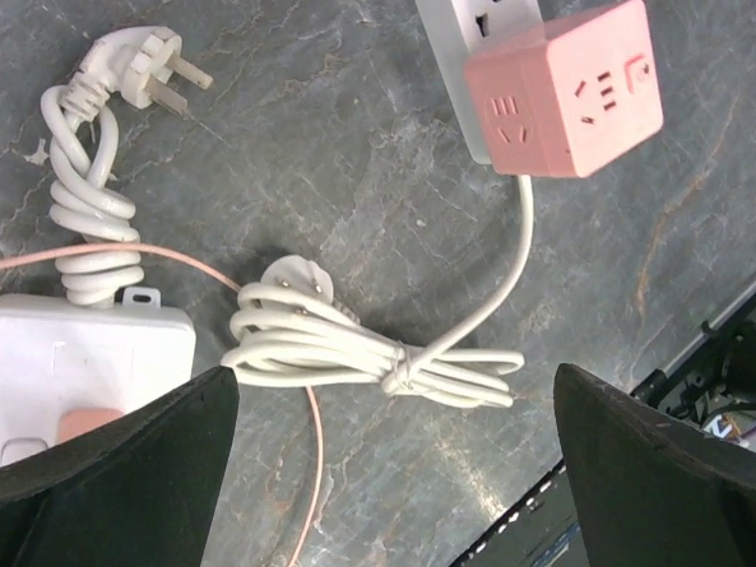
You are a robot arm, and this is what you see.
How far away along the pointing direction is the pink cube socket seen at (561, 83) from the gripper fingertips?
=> 13.1 cm
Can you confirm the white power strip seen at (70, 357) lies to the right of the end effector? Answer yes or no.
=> No
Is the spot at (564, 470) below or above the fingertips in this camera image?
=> Below
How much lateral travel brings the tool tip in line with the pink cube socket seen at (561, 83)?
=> 6.8 cm to the right
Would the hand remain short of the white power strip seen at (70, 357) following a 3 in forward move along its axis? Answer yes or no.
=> No
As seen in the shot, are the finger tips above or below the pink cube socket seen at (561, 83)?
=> Below
